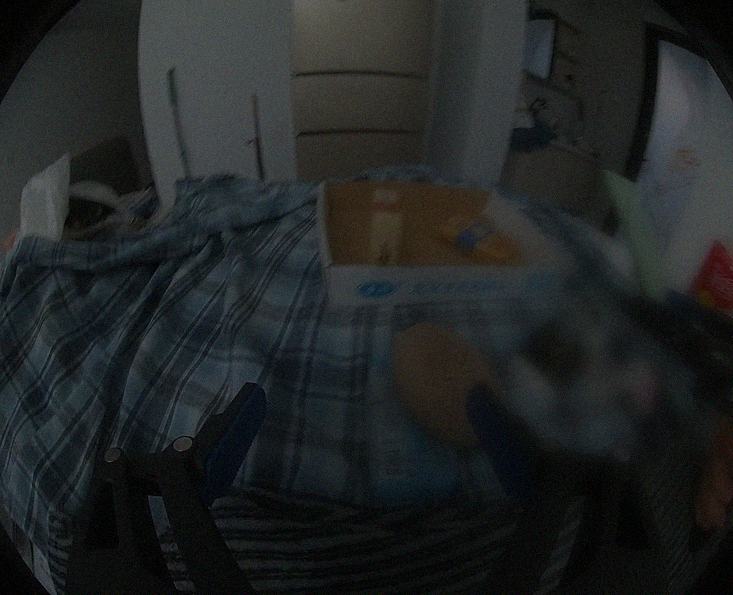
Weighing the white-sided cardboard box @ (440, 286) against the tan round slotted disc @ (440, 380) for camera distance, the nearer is the tan round slotted disc.
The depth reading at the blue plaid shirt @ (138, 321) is 18.7 cm.
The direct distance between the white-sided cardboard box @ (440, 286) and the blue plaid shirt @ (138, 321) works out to 26.2 cm.
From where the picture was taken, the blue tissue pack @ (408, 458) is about 11.9 cm away.
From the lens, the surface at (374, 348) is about 19.5 cm away.
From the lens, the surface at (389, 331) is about 20.7 cm away.
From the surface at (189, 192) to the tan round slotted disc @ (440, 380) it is 39.5 cm.
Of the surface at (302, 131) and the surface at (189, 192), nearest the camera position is the surface at (189, 192).
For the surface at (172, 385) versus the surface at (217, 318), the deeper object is the surface at (217, 318).
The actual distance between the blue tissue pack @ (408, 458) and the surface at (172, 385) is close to 16.4 cm.
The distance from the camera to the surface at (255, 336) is 18.8 cm.
